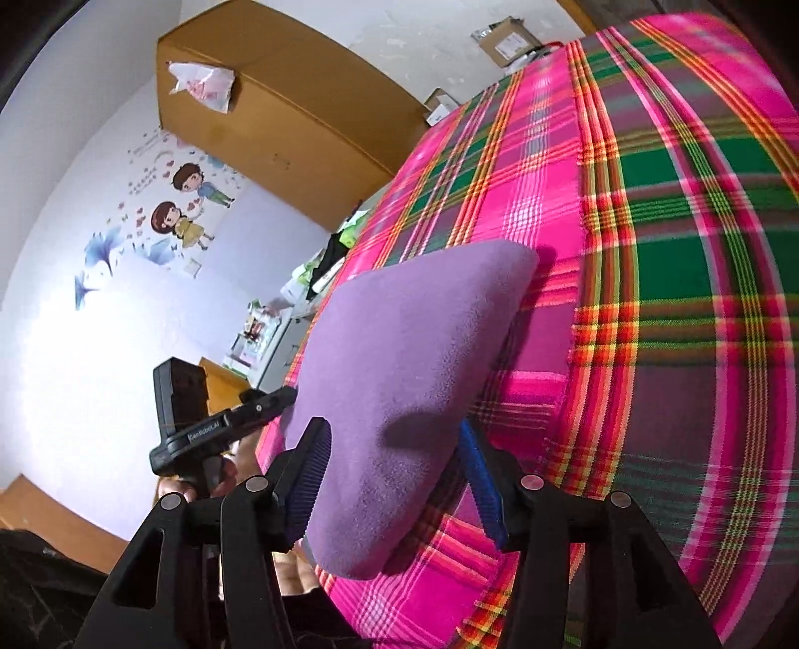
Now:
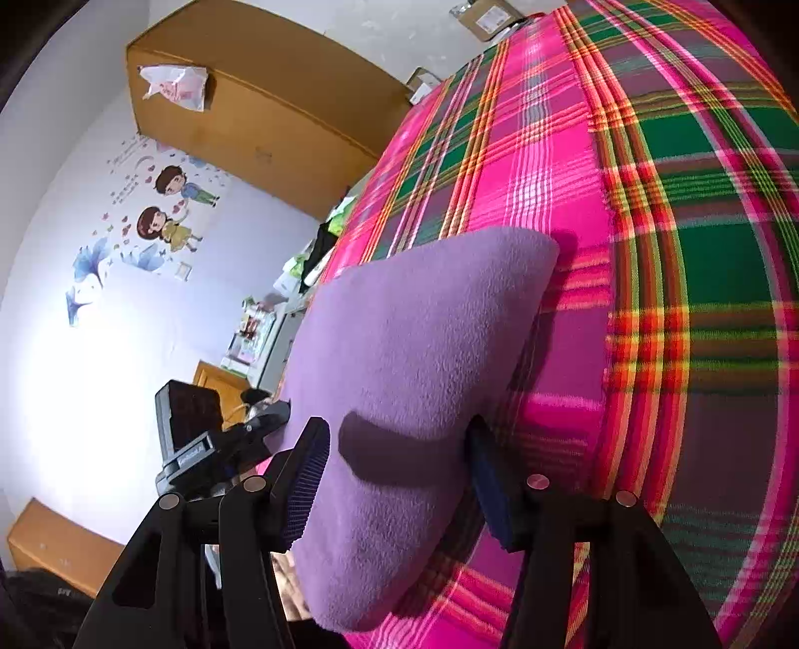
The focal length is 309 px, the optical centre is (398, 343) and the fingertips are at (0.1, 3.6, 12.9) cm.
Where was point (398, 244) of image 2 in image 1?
[409, 253]
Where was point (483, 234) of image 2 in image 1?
[483, 247]
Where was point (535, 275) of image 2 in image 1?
[520, 281]
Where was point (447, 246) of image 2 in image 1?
[451, 256]
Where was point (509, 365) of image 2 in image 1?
[495, 351]
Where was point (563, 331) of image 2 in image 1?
[538, 323]
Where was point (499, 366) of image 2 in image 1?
[486, 353]
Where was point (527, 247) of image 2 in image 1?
[516, 259]
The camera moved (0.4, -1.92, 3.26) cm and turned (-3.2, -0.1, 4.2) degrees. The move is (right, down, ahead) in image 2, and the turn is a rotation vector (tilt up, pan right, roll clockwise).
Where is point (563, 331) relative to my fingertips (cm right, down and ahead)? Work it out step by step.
Match in image 1: (538, 323)
Lens distortion: large, but it mostly cancels out here
Corrected for the turn = (538, 323) rotated by (3.2, 0.1, -4.2) degrees = (537, 295)
Shift in y = 295 − 331 = -36 px
Pixels from centre = 295 − 343 = -48 px
Depth = (focal length × move down − pixels from centre × move ahead) ÷ shift = (309 × (-1.92) − (-48) × 3.26) ÷ (-36) = (-593.28 − (-156.48)) ÷ (-36) = -436.8 ÷ (-36) = 12.1 cm
Right of the camera ≈ 7.2 cm
Down from the camera ≈ -0.5 cm
From the fingertips = (right, down, depth) − fingertips = (7.2, -0.5, 12.1) − (0.1, 3.6, 12.9) = (7.1, -4.1, -0.8) cm
Between the fingers? no
